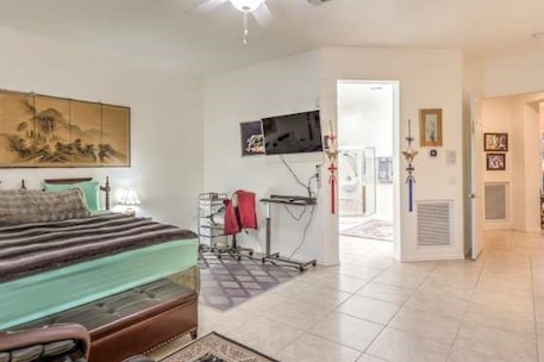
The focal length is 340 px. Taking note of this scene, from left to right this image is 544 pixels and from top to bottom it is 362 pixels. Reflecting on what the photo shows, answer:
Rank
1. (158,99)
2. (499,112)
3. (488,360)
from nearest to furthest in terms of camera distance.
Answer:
(488,360) < (158,99) < (499,112)

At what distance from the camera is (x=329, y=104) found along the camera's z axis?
4.63 m

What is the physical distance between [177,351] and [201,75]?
458cm

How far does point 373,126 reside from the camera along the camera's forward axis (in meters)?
8.82

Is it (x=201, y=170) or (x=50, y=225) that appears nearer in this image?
(x=50, y=225)

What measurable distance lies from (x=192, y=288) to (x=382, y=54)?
3.82 metres

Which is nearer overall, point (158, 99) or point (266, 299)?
point (266, 299)

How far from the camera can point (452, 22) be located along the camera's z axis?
146 inches

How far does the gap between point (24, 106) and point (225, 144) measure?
2.85 meters

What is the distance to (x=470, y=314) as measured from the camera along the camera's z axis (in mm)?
3169

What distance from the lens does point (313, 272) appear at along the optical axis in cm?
444

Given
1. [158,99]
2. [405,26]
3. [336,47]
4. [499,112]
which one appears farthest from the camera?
[499,112]

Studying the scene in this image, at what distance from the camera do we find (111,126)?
476 centimetres

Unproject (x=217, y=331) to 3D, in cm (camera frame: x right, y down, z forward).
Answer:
(-45, 121, 289)

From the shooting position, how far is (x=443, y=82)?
186 inches

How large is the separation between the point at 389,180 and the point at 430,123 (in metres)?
4.16

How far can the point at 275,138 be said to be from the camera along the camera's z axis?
16.5 feet

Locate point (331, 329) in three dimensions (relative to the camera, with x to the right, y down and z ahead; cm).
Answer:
(49, 120, 293)

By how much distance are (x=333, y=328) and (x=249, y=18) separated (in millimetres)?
3096

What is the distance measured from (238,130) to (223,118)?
16.8 inches

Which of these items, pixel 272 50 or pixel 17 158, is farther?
pixel 272 50

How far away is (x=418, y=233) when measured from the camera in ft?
15.8

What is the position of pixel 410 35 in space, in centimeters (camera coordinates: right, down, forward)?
(168, -179, 410)
